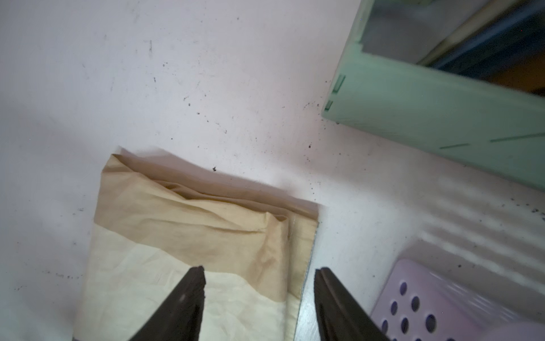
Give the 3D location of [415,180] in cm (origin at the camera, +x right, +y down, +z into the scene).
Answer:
(12.1, 0.7, 15.3)

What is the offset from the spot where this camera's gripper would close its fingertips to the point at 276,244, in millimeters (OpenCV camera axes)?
(9, 11, 75)

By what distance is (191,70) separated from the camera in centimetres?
18.9

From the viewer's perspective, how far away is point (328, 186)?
0.165 meters

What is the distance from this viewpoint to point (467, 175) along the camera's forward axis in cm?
14.7

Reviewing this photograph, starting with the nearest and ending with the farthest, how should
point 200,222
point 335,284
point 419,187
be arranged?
1. point 335,284
2. point 419,187
3. point 200,222

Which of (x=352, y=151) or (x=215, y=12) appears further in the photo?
(x=215, y=12)

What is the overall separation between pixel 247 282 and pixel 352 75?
0.173 m

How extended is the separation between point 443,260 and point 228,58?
244mm

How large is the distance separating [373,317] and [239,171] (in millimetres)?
157

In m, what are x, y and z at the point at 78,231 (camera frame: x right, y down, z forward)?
(-0.210, 0.064, 0.214)

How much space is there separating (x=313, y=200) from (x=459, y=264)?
4.69 inches

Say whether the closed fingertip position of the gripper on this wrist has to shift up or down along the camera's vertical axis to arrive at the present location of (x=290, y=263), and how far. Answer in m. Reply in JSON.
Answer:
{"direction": "down", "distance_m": 0.026}

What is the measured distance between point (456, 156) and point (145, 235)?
275mm

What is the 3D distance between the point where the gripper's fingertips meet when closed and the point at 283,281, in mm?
86

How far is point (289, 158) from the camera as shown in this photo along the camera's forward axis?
0.171 m

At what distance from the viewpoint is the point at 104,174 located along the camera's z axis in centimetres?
20.4

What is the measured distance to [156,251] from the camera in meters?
0.193

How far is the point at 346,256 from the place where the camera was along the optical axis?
16.3 centimetres

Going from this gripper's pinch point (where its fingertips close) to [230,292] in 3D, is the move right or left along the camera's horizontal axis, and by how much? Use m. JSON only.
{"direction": "left", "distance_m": 0.033}

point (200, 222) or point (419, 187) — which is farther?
point (200, 222)

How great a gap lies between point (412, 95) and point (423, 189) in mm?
101

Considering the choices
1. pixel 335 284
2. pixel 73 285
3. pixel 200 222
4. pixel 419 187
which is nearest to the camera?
pixel 335 284

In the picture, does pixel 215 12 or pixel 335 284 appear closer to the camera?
pixel 335 284

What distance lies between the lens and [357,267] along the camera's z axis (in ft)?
0.528

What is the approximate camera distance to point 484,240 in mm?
145

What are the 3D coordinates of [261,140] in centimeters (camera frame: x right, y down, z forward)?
(-0.4, -2.5, 17.6)
